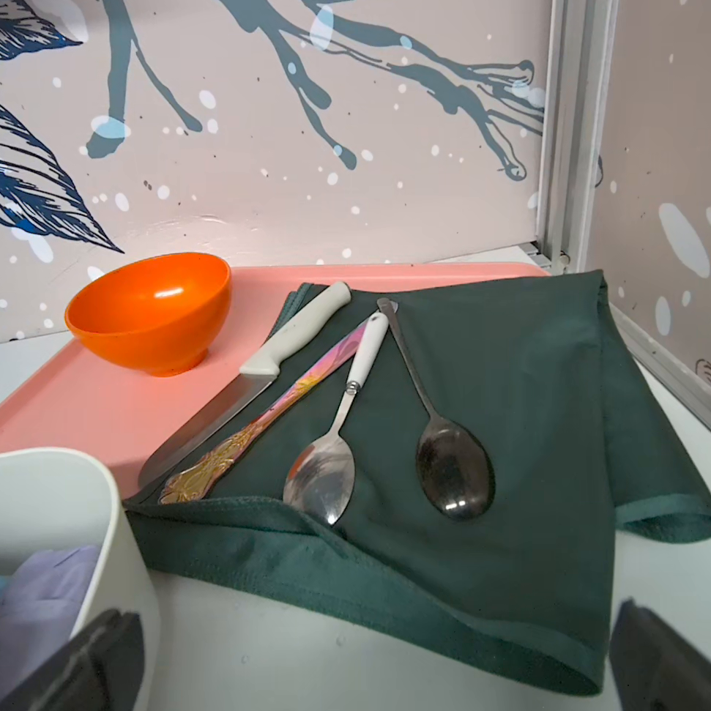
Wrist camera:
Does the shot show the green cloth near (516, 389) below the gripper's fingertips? no
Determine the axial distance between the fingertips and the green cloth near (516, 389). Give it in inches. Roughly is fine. 7 in
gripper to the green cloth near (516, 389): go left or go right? right
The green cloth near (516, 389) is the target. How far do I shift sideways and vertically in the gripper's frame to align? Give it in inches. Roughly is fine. 3 in to the right / 2 in down
